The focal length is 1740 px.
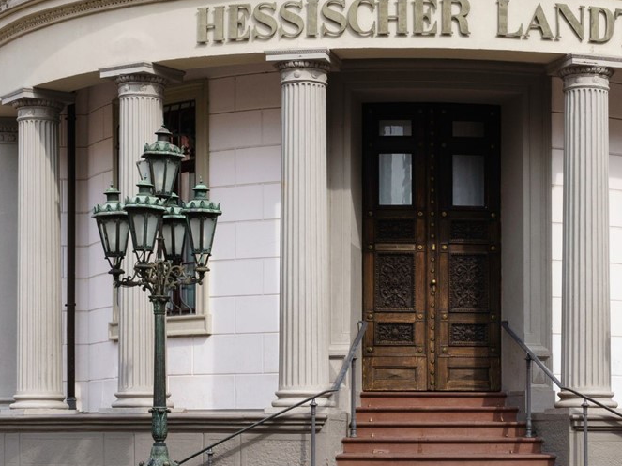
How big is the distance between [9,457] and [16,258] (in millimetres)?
2845

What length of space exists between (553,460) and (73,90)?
7.20 metres

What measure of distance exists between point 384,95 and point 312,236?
2531 mm

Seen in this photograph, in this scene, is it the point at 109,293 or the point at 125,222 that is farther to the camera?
the point at 109,293

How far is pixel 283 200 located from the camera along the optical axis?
18185 mm

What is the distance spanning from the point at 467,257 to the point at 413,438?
2.63 metres

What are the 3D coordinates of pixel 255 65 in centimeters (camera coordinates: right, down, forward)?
(-63, -190, 1968)

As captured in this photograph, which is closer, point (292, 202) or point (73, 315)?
point (292, 202)

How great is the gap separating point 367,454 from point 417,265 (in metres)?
2.72

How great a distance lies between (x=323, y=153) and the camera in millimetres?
18206

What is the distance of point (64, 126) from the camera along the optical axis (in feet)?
71.5

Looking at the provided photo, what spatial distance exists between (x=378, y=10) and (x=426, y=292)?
11.8ft

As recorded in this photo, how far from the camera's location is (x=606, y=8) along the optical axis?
60.0 ft

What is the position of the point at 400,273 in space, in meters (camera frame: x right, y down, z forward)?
(1.03, 0.46, 20.00)

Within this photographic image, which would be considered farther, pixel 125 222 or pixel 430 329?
pixel 430 329

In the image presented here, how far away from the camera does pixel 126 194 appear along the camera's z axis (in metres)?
19.3

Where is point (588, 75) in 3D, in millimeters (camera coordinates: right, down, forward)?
(2939, -1669, 18282)

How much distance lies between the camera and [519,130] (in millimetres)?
19739

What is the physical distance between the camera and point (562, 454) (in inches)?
706

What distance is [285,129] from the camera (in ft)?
59.8

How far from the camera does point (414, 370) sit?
19.9 m
